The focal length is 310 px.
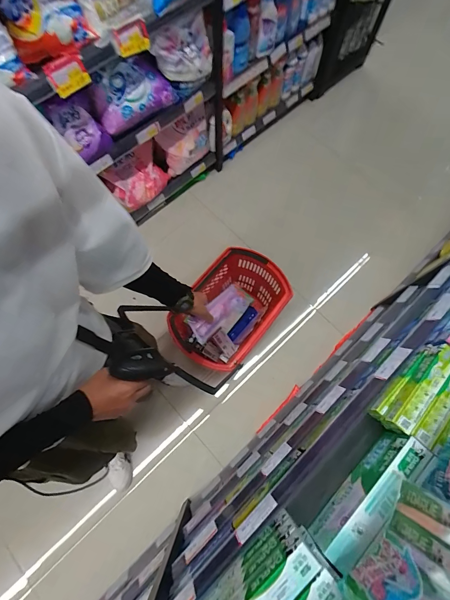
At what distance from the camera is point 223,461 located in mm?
1295

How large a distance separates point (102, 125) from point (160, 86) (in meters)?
0.251

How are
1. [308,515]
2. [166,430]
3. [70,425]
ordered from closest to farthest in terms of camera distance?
[70,425] → [308,515] → [166,430]

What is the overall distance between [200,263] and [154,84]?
3.345 feet

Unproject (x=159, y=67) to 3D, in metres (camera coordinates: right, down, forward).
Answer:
(-0.231, -0.813, 1.094)

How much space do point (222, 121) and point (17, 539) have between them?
6.648 ft

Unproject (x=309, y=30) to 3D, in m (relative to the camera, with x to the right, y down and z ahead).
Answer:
(0.388, -1.233, 1.430)

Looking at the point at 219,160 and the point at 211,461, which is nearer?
the point at 211,461

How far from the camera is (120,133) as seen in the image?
1.130 meters

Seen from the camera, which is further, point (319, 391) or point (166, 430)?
point (166, 430)

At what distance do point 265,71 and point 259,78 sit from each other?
0.120 ft

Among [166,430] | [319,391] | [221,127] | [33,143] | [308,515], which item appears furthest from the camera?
[221,127]

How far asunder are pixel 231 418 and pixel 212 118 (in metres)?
1.746

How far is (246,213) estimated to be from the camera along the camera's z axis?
204.3 cm

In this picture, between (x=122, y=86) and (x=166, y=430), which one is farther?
(x=166, y=430)

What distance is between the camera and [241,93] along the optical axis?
145.3 centimetres

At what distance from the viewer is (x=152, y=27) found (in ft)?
3.028

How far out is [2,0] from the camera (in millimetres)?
746

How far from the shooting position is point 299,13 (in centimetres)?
135.2

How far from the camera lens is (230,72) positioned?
127.1 centimetres

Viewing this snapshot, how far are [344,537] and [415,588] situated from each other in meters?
0.179

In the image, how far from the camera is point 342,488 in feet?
1.886

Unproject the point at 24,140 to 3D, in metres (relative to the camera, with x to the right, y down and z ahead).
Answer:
(-0.154, -0.123, 0.240)
